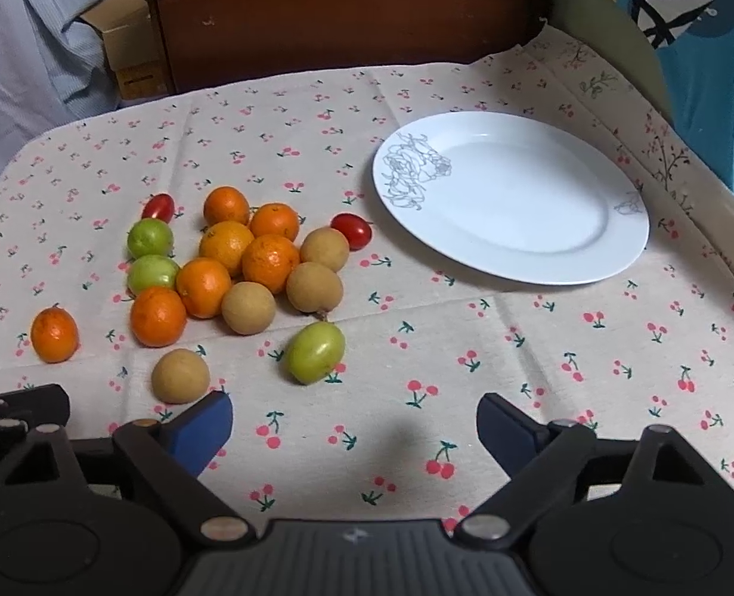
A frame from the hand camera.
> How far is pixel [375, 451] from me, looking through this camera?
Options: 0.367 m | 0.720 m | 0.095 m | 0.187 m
0.187 m
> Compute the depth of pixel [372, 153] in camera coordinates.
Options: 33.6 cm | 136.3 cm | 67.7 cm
33.6 cm
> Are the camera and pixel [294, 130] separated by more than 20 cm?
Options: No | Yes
Yes
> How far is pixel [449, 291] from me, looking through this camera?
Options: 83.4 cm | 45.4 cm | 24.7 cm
24.7 cm
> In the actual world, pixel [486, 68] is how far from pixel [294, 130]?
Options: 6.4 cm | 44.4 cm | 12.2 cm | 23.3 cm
23.3 cm
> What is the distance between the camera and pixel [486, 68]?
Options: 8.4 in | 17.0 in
17.0 in
